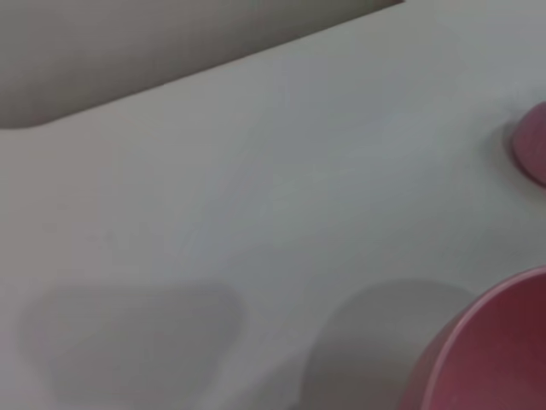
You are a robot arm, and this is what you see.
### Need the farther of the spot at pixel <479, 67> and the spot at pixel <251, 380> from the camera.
the spot at pixel <479, 67>

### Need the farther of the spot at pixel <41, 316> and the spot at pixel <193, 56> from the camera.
the spot at pixel <193, 56>

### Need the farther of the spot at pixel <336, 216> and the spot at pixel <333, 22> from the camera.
the spot at pixel <333, 22>

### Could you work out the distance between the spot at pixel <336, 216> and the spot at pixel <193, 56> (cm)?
16.2 cm

